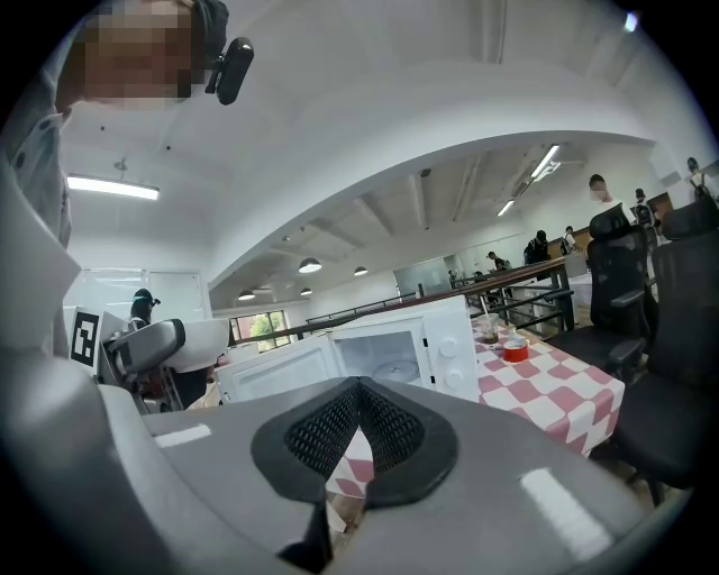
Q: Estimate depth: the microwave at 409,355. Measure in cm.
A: approx. 69 centimeters
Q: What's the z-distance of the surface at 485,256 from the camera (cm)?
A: approx. 513 centimeters
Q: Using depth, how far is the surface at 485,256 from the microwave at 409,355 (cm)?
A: approx. 631 centimeters
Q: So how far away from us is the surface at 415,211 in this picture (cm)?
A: approx. 547 centimeters
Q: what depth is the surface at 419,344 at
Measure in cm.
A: approx. 41 centimeters
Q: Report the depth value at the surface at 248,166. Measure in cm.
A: approx. 210 centimeters
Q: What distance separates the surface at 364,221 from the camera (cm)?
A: approx. 538 centimeters
